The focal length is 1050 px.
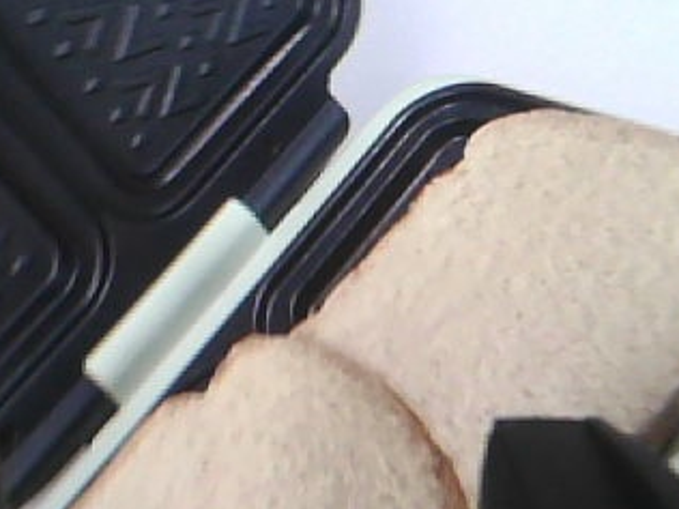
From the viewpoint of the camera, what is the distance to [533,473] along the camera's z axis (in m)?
0.102

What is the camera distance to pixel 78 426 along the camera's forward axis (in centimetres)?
32.7

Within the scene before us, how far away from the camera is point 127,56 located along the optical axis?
32.5cm

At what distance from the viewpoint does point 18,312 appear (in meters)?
0.318

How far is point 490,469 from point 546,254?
7.13 inches

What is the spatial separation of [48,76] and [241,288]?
0.091 meters

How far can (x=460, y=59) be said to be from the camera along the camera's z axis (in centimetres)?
44.0

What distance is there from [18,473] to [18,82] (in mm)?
120

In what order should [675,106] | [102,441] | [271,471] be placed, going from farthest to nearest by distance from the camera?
[675,106] → [102,441] → [271,471]

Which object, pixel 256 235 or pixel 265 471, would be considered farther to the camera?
pixel 256 235

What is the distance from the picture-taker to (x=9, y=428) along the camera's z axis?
0.322 metres

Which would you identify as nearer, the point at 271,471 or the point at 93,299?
the point at 271,471

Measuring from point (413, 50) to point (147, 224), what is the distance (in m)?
0.165

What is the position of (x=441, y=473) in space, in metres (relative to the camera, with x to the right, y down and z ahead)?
(0.024, 0.053, 0.260)

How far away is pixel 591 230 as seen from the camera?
28.5 cm

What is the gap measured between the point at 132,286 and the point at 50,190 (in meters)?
0.044

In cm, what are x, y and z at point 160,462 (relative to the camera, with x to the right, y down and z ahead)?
(-4.7, 5.5, 27.6)

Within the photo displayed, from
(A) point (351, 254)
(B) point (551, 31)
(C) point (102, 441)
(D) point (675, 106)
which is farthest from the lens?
(B) point (551, 31)

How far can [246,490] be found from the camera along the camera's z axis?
0.265 m

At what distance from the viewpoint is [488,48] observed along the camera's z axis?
0.438m

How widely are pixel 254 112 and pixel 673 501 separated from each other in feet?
0.935

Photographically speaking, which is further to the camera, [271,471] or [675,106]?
[675,106]

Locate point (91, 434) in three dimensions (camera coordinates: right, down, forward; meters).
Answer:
(-0.079, 0.058, 0.334)
